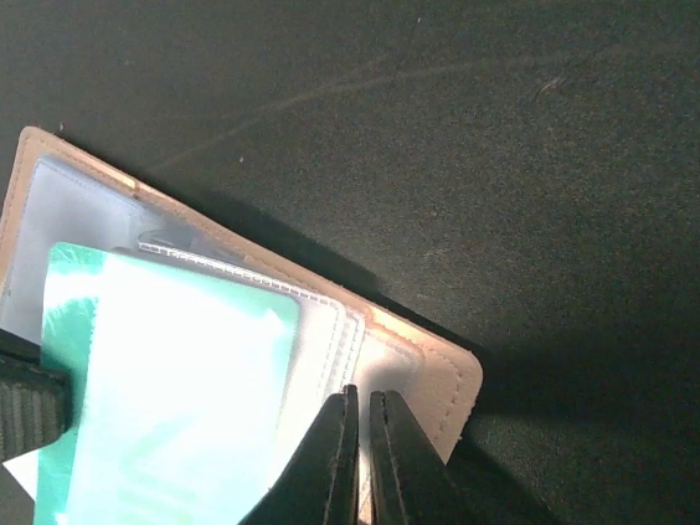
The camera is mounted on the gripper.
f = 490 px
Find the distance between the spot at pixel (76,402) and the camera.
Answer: 10.8 cm
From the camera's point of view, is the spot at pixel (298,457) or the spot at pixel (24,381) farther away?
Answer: the spot at pixel (24,381)
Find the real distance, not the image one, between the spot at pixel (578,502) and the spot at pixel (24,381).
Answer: 11.0 cm
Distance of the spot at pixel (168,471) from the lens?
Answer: 10.8 cm
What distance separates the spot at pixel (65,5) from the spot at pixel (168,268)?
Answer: 11.7 cm
